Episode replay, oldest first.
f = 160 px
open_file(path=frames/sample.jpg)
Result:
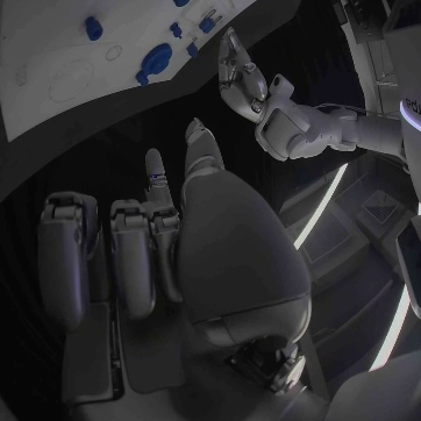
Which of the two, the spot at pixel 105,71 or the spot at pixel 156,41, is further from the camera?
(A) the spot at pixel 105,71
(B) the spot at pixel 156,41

(B) the spot at pixel 156,41

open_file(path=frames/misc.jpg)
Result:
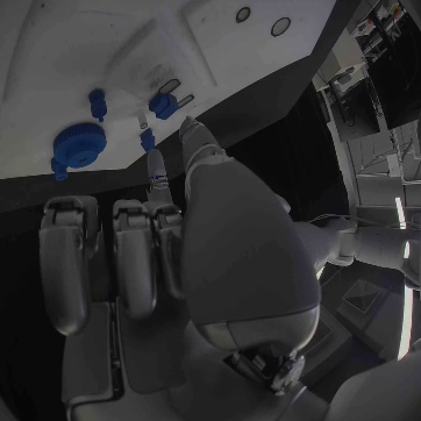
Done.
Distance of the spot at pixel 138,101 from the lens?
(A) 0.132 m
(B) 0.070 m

(A) 0.132 m

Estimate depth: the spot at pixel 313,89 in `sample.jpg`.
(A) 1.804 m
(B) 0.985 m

(B) 0.985 m

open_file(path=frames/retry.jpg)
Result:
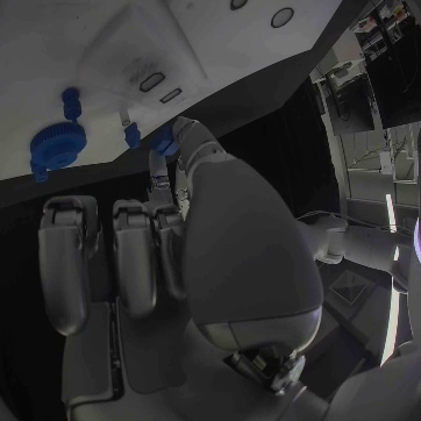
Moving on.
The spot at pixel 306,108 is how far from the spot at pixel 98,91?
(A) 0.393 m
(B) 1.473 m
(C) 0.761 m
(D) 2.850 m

(B) 1.473 m

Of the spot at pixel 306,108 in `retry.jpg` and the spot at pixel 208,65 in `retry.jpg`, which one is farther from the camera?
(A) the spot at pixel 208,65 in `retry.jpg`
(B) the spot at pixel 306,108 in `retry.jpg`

(B) the spot at pixel 306,108 in `retry.jpg`

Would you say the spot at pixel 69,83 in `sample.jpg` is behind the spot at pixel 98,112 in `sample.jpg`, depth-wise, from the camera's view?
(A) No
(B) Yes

(A) No

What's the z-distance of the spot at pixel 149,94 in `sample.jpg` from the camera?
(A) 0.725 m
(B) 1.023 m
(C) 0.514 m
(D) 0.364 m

(D) 0.364 m

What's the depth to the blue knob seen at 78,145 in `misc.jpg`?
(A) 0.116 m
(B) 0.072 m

(A) 0.116 m

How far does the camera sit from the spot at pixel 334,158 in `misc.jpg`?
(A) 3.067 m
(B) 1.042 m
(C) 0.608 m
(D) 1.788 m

(B) 1.042 m

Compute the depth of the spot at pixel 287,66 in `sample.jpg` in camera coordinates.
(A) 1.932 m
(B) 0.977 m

(B) 0.977 m

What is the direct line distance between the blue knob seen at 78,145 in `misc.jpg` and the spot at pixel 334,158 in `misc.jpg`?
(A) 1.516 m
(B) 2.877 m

(A) 1.516 m

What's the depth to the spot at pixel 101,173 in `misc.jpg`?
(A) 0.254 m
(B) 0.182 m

(A) 0.254 m

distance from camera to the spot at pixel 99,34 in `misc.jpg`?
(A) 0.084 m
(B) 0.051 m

(B) 0.051 m

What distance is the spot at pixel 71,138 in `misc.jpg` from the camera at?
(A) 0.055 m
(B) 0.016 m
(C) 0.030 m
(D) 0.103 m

(D) 0.103 m

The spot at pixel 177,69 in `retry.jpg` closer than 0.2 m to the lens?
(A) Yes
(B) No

(A) Yes

